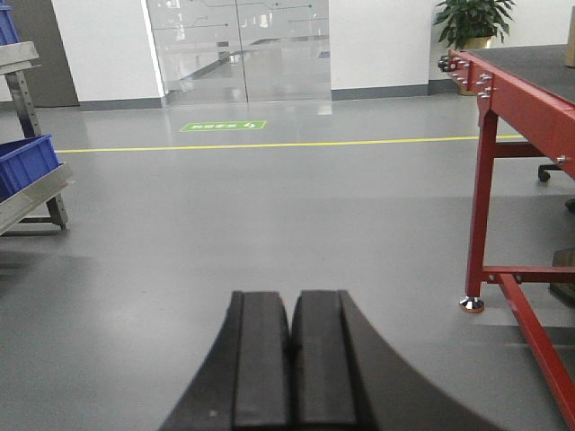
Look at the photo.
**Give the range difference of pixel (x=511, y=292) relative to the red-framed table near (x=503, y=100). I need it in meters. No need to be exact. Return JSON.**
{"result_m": 0.2}

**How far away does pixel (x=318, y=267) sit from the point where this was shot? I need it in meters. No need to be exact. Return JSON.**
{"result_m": 1.8}

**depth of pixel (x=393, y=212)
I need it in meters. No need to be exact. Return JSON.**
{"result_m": 2.1}

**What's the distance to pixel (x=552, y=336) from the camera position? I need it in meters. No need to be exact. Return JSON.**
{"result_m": 1.3}

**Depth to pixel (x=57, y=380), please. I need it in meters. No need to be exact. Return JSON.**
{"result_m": 1.3}

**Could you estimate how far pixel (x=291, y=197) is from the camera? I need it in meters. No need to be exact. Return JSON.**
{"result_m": 2.4}

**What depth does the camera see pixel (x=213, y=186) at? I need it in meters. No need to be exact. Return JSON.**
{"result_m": 2.6}

